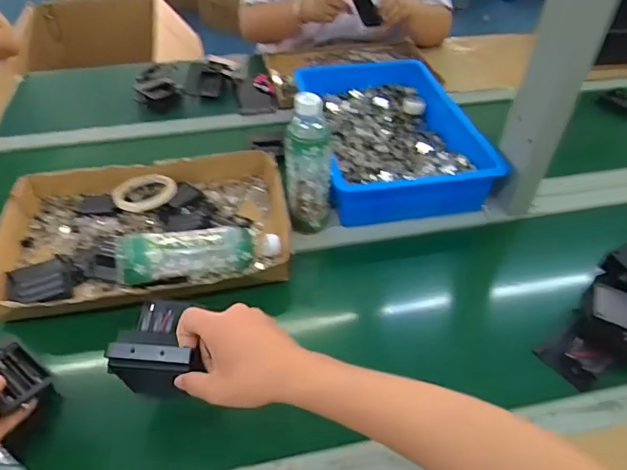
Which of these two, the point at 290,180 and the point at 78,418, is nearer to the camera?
the point at 78,418

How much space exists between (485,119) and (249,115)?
1.744 feet

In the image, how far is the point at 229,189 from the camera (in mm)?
836

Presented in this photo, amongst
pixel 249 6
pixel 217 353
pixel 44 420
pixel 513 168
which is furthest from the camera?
pixel 249 6

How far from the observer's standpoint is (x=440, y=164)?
0.816 meters

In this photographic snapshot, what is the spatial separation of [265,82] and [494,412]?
3.137ft

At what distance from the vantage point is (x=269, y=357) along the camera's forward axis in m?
0.418

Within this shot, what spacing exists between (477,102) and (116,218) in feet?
2.606

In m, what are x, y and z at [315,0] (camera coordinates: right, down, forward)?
(0.005, -0.538, 1.096)

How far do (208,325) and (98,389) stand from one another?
241 mm

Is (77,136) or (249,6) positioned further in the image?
(249,6)

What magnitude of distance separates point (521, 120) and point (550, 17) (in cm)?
13.9

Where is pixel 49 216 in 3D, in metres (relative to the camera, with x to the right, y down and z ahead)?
(-0.429, -0.029, 0.776)

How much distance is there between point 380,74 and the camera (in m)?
1.045

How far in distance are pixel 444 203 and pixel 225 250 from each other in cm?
37.5

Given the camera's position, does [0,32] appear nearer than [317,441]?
No

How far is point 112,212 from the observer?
0.772 m

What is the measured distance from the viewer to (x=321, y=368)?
40.8cm

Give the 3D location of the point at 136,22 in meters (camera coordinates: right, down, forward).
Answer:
(-0.657, -0.790, 1.775)

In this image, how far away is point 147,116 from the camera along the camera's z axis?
108.3cm

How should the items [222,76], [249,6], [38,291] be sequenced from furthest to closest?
[249,6], [222,76], [38,291]

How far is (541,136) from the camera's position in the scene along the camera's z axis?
0.702 m

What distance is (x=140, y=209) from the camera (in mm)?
782
